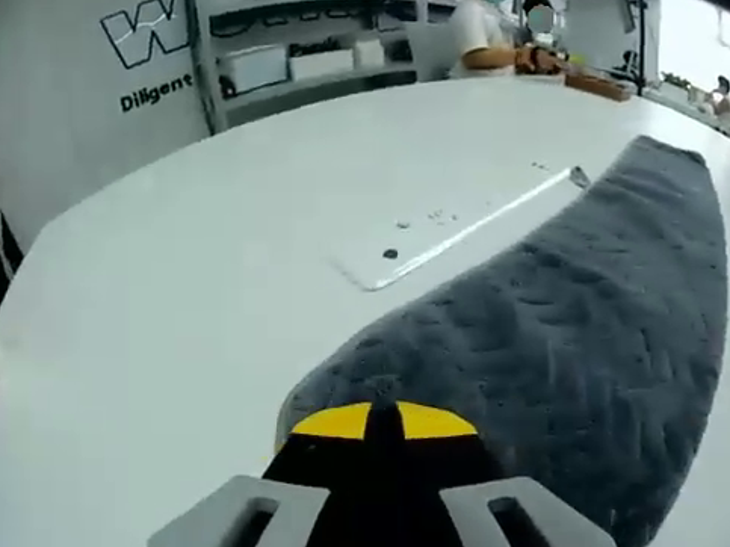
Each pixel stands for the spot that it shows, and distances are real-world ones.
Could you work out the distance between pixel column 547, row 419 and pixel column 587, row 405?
That's roughly 0.8 inches.
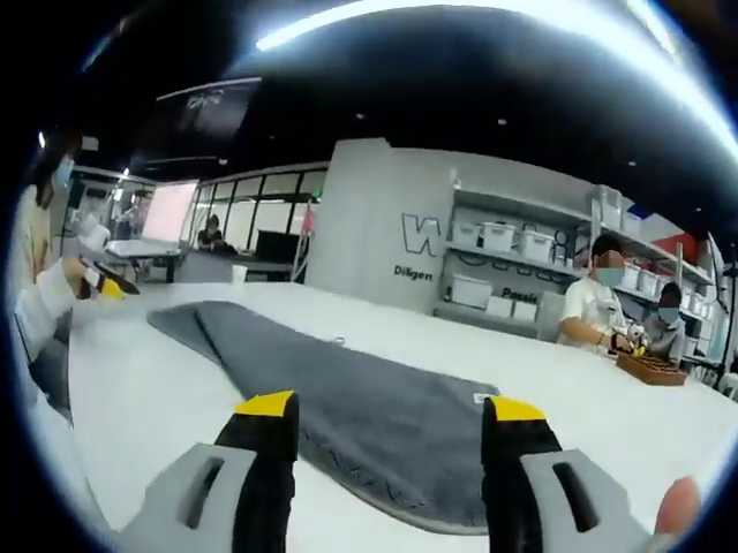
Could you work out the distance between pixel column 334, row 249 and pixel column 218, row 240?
That's roughly 61.3 inches.
